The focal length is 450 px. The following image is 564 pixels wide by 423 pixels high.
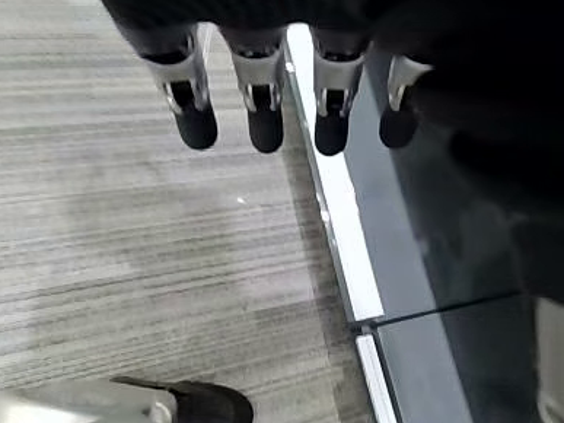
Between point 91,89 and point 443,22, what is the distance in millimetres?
680

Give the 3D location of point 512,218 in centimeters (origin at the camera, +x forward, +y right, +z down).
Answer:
(7.5, 4.0, 0.1)

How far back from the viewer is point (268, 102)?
0.171 m

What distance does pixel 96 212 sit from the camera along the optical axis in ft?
2.022

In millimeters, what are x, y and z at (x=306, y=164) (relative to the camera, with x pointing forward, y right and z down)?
(678, 38, -70)

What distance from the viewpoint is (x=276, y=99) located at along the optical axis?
17.2 centimetres

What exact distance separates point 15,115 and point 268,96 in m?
0.586

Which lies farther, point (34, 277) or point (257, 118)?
point (34, 277)

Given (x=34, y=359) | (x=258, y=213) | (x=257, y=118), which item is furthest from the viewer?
(x=258, y=213)

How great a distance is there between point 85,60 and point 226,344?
0.438 metres

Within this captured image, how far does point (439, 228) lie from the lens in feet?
1.677

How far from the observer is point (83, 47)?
684 mm

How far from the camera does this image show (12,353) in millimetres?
554

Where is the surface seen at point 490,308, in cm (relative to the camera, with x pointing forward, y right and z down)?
(49.2, 23.6, 11.0)

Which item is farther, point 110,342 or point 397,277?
point 110,342

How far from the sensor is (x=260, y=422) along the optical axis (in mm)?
569

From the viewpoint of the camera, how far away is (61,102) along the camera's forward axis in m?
0.655

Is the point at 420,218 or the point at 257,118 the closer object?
the point at 257,118

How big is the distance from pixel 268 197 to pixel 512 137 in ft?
1.946

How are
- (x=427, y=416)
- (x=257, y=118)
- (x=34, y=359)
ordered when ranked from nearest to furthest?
(x=257, y=118)
(x=427, y=416)
(x=34, y=359)

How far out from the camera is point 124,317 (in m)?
0.582

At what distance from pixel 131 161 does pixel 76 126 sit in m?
0.084

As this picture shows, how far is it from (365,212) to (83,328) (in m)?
0.364
